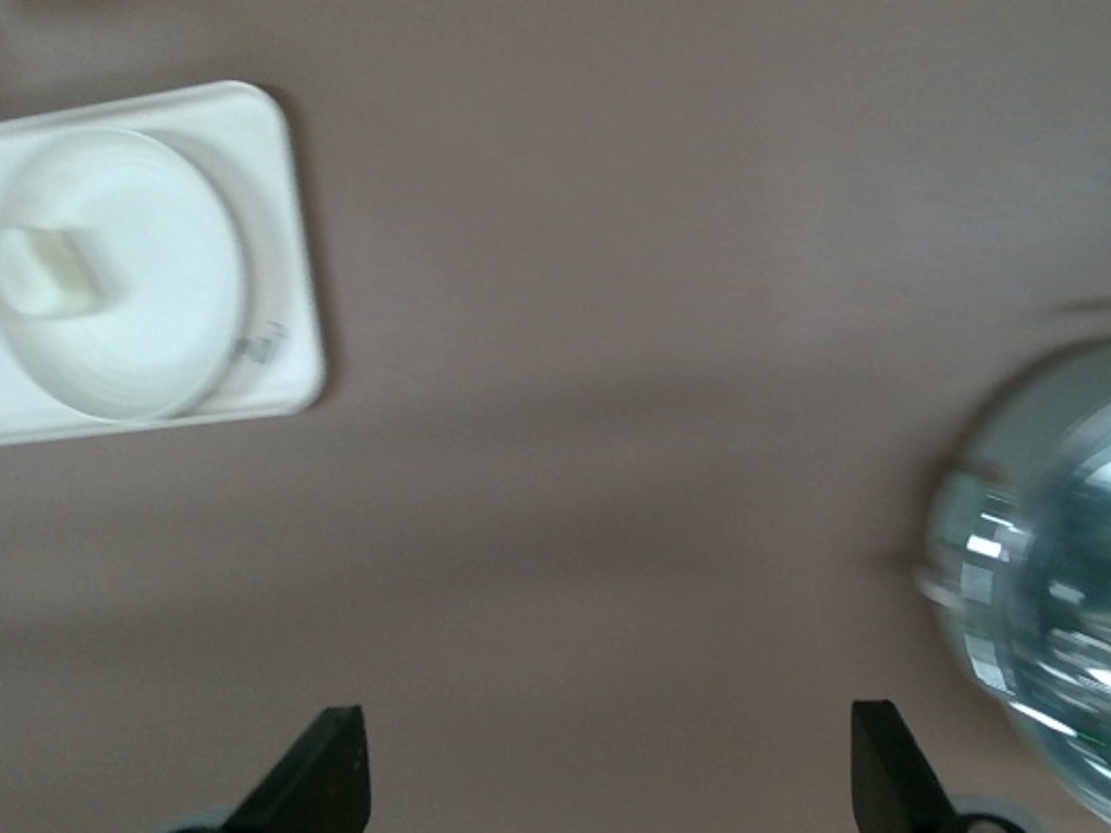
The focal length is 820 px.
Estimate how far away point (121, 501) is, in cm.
60.0
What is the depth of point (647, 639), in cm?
54.9
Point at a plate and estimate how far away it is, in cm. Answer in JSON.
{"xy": [130, 204], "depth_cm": 56.3}
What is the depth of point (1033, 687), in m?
0.385
